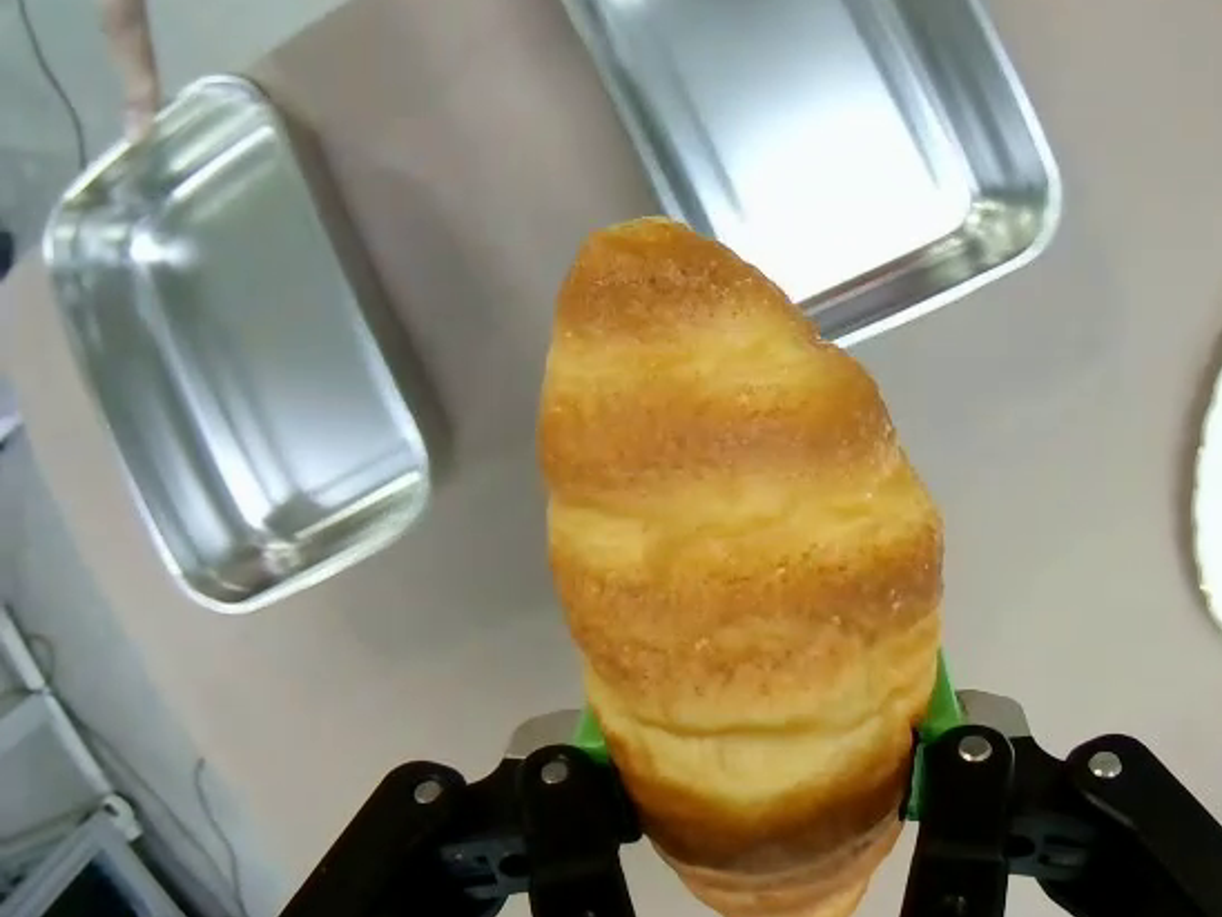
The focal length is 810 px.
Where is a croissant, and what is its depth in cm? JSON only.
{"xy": [739, 563], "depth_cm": 9.9}
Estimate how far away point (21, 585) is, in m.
1.183
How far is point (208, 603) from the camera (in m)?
0.270
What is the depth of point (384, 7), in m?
0.280
